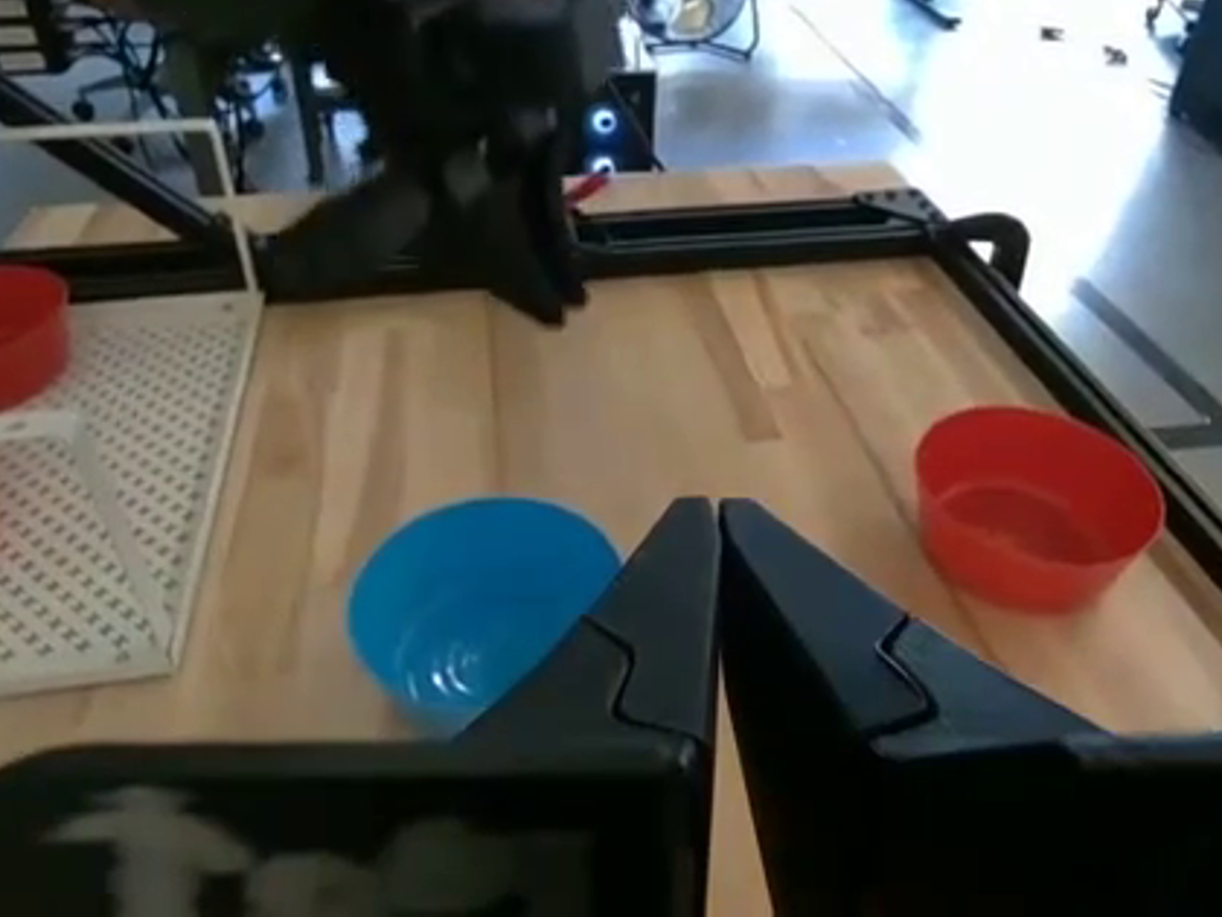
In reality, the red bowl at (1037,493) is 11.5 centimeters wide.
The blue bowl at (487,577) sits 44.7 centimeters from the camera.
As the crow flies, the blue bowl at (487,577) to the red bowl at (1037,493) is 30.2 centimeters.
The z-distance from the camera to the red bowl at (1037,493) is 52.2 centimeters.
